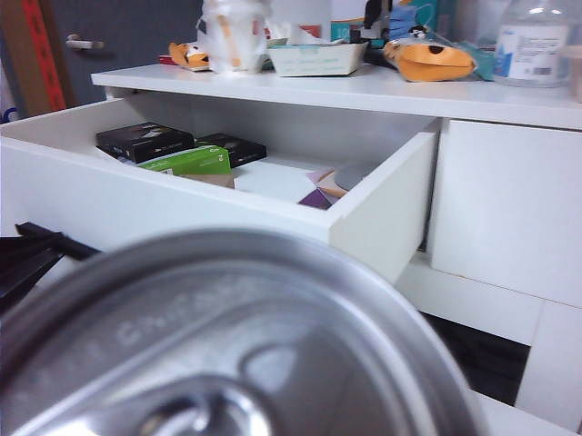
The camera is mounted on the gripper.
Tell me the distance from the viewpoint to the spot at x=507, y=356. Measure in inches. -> 20.3
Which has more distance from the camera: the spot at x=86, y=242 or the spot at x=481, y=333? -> spot at x=481, y=333
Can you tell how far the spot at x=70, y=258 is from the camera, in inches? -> 16.1
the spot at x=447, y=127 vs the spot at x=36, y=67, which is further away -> spot at x=36, y=67
